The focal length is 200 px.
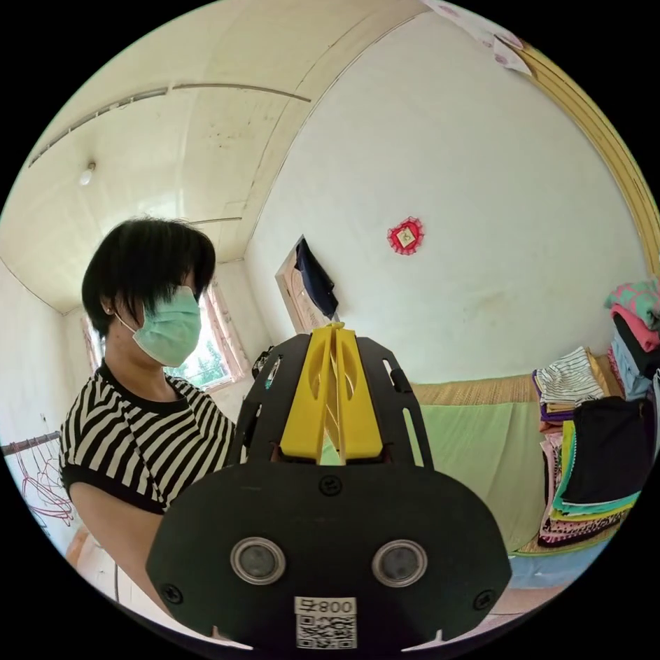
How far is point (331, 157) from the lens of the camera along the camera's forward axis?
165.9cm

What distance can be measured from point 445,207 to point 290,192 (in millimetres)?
2119

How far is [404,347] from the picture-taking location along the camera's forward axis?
1998 mm

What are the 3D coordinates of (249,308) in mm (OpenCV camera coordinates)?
(-2068, -564, 4772)

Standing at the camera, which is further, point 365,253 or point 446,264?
point 365,253

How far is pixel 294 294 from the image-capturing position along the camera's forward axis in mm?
3647

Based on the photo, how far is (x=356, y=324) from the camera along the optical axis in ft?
8.010

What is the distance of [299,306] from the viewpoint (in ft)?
11.972

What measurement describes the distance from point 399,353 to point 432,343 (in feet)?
1.348

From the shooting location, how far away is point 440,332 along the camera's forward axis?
1.620 m

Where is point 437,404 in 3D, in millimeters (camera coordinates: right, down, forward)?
(866, 595, 1374)

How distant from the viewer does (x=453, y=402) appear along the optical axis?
1276mm

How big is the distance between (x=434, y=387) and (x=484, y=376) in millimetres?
474

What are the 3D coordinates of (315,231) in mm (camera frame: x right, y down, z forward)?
(-190, -1265, 2332)

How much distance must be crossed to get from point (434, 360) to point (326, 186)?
2.211m

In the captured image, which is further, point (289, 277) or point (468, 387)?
point (289, 277)

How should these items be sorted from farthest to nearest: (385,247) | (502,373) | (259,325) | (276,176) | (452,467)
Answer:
(259,325)
(276,176)
(385,247)
(502,373)
(452,467)

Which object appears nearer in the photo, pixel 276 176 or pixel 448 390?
pixel 448 390

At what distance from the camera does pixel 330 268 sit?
2.421 meters

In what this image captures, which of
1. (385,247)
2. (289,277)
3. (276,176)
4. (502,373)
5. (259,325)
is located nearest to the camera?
(502,373)

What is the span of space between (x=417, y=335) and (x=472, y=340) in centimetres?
54.2

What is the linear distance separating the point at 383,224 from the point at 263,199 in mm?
2371

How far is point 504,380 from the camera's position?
1108mm
